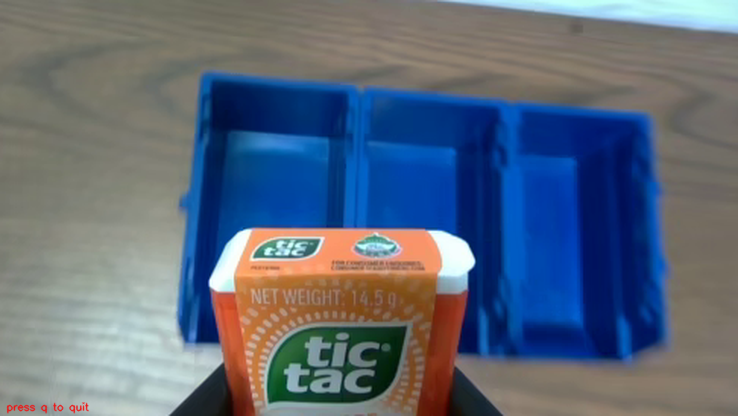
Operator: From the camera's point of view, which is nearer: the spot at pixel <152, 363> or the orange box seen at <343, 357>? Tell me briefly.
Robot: The orange box seen at <343, 357>, I think.
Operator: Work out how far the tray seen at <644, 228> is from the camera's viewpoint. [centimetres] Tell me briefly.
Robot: Maybe 32.8 centimetres.
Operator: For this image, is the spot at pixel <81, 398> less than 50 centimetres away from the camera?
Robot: Yes
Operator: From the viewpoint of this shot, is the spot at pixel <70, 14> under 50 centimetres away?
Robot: Yes
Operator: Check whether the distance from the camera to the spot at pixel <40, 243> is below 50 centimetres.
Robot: Yes
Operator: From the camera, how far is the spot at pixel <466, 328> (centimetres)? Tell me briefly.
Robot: It's roughly 34.2 centimetres from the lens.
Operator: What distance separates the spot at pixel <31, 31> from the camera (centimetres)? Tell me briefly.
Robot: That's 36.0 centimetres.
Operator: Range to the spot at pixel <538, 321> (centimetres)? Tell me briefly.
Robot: Its depth is about 38.1 centimetres.
